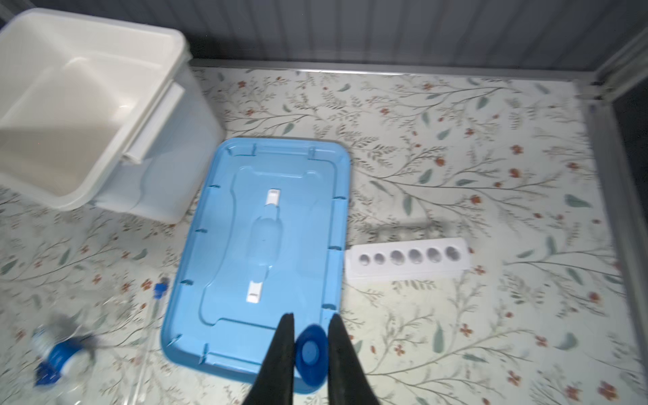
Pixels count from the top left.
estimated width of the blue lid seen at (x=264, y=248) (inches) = 9.9
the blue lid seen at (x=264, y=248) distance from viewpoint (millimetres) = 351
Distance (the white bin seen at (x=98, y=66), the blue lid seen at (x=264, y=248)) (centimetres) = 43.7
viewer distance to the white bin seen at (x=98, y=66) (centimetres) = 41.2
